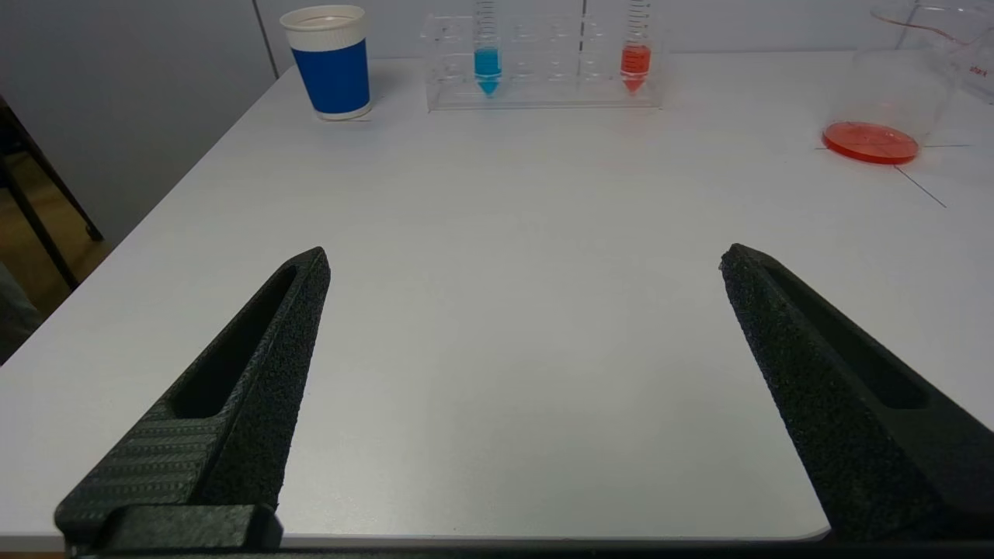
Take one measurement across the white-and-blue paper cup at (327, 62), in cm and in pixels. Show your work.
Actual size ≈ 6.3 cm
Edge pixels: (298, 65), (367, 60)
Size in pixels = √((367 − 298)² + (65 − 60)²) = 69 px
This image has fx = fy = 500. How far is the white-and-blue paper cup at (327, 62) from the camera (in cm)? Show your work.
Distance from the camera = focal length × actual size / size in pixels = 500 × 6.3 / 69 = 45.7 cm
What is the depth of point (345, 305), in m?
0.304
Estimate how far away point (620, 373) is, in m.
0.260
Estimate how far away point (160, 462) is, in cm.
6.6
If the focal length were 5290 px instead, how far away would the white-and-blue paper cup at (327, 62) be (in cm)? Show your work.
Distance from the camera = focal length × actual size / size in pixels = 5290 × 6.3 / 69 = 483.0 cm
